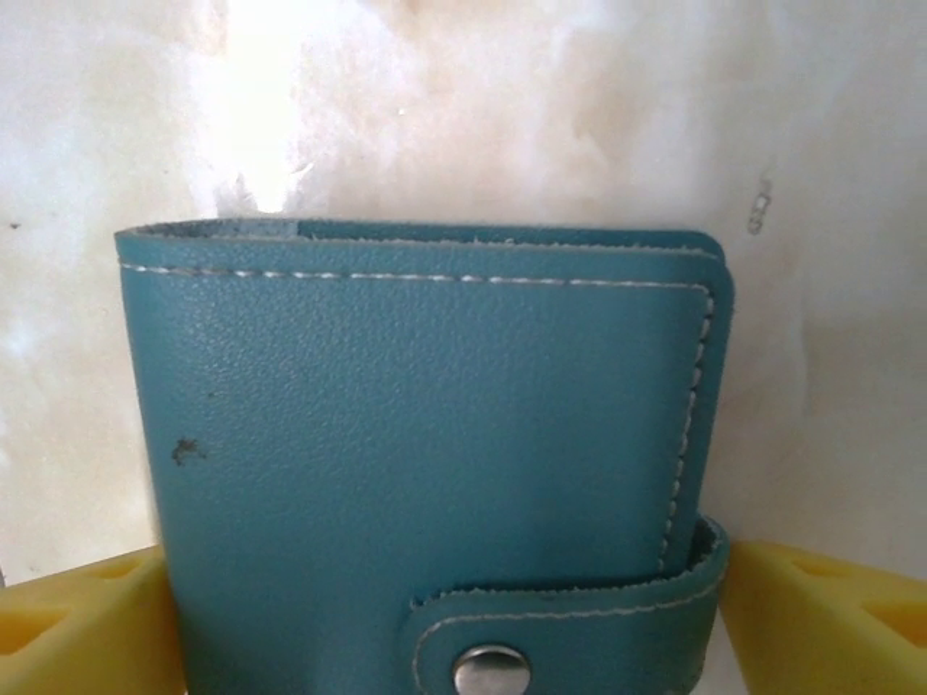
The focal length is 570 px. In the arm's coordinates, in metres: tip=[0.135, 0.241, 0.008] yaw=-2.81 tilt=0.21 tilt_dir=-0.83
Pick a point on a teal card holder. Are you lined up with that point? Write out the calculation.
Teal card holder: pixel (435, 435)
Where the gripper would land: (467, 568)
Gap right in the image ~ -0.003 m
Gap up in the image ~ 0.033 m
Image right, in the arm's axes = (cos(yaw), sin(yaw)) = (cos(-2.81), sin(-2.81)) = (-0.946, -0.326)
Image up, in the arm's axes = (-sin(yaw), cos(yaw)) = (0.326, -0.946)
Move = gap right * image right + gap up * image up = -0.003 * (-0.946, -0.326) + 0.033 * (0.326, -0.946) = (0.014, -0.030) m
New position = tip + move = (0.135, 0.241) + (0.014, -0.030) = (0.149, 0.211) m
Distance to move = sqrt(0.014**2 + (-0.030)**2) = 0.033 m
Lined up (within 0.02 m)? 0.033 >= 0.02, so no
